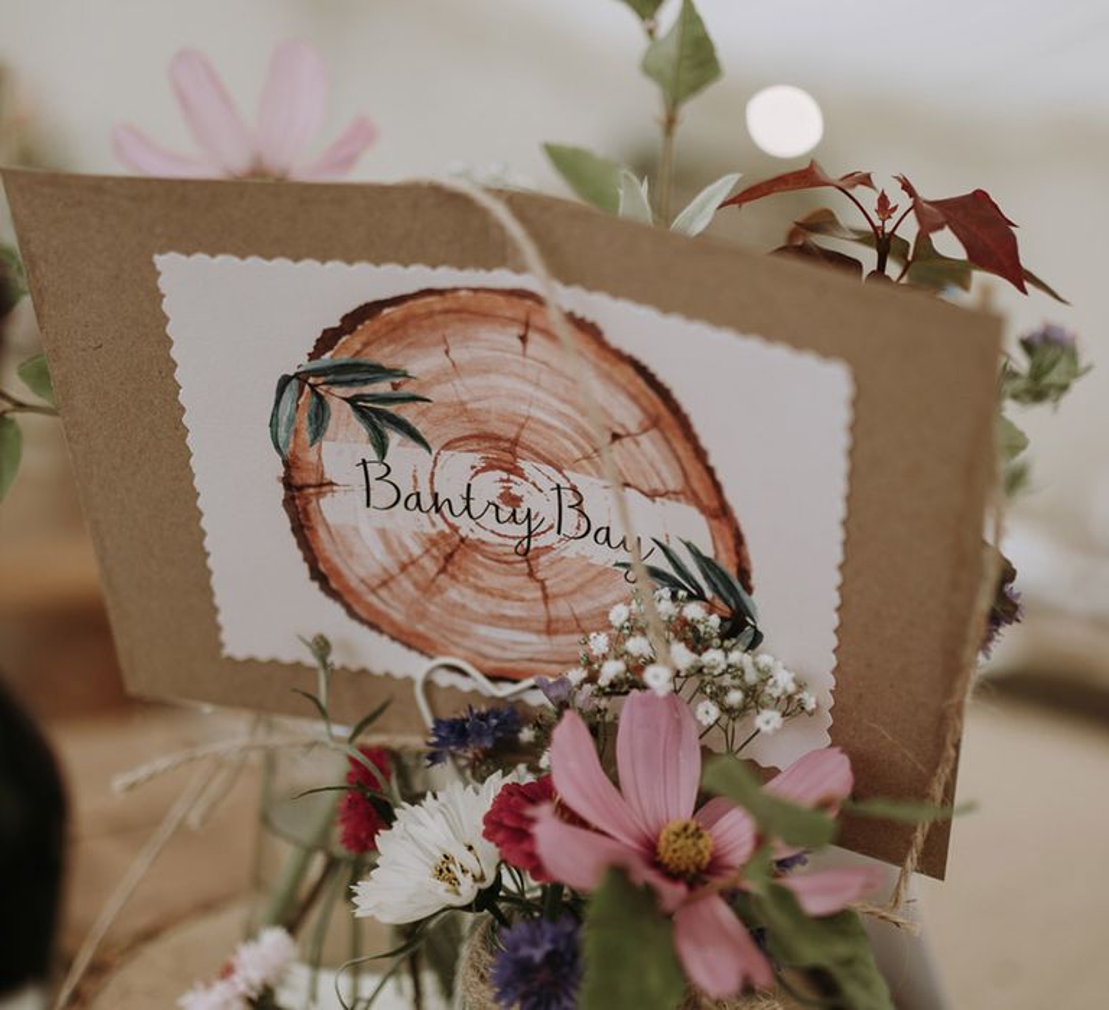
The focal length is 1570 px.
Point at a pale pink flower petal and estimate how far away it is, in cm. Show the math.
Location: (595, 859)
Edge pixels: (535, 833), (685, 895)
Size in the image = √((685 − 535)² + (895 − 833)²) = 162 px
Real size ≈ 3.0 cm
Depth = focal length × real size / size in the image = 1570 × 3.0 / 162 = 29.1 cm
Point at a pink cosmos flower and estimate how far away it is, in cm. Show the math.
Location: (682, 833)
Edge pixels: (552, 749), (829, 914)
Size in the image = √((829 − 552)² + (914 − 749)²) = 322 px
Real size ≈ 6.4 cm
Depth = focal length × real size / size in the image = 1570 × 6.4 / 322 = 31.2 cm
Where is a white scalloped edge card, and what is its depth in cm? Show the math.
Location: (496, 466)
Edge pixels: (189, 420), (842, 518)
Size in the image = √((842 − 189)² + (518 − 420)²) = 660 px
Real size ≈ 14.5 cm
Depth = focal length × real size / size in the image = 1570 × 14.5 / 660 = 34.5 cm
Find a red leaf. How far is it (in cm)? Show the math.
Location: (800, 182)
Edge pixels: (721, 204), (870, 173)
Size in the image = √((870 − 721)² + (204 − 173)²) = 152 px
Real size ≈ 3.4 cm
Depth = focal length × real size / size in the image = 1570 × 3.4 / 152 = 35.1 cm
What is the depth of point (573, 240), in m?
0.32
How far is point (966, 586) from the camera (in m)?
0.31
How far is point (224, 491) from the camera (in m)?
0.37
